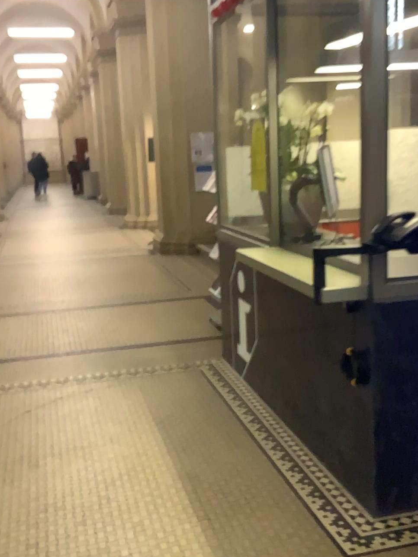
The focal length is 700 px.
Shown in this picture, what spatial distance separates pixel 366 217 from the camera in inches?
108

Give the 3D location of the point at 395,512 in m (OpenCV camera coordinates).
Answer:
(0.78, 0.98, 2.94)

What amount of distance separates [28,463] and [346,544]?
166 centimetres

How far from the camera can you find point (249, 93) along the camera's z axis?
4.06 m

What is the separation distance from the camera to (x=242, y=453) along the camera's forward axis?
3.56 meters

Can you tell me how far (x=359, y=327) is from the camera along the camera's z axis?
2902mm

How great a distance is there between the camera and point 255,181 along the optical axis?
13.6 ft

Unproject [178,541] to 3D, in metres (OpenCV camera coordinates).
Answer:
(-0.12, 1.04, 2.77)

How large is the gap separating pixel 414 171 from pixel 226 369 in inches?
98.2

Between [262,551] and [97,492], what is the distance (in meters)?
0.88

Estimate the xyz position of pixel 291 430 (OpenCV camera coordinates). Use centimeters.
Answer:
(44, 82, 376)

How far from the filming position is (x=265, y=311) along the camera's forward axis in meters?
4.18

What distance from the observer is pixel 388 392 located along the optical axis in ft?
9.38

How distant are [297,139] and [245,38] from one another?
2.36ft

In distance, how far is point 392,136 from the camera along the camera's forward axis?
274 centimetres

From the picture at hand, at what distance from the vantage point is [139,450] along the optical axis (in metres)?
3.64
